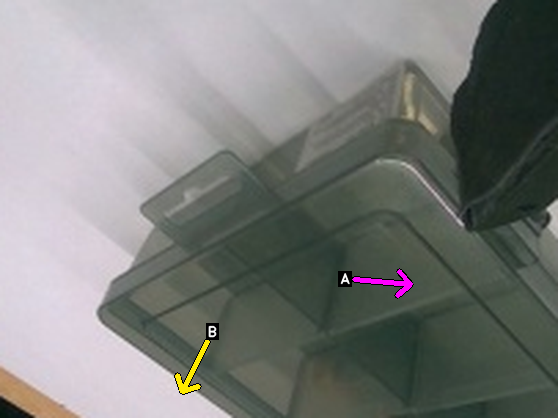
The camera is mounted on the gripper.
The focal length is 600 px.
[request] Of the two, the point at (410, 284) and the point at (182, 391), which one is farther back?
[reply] That would be the point at (182, 391).
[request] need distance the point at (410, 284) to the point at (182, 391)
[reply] That's roughly 0.202 metres.
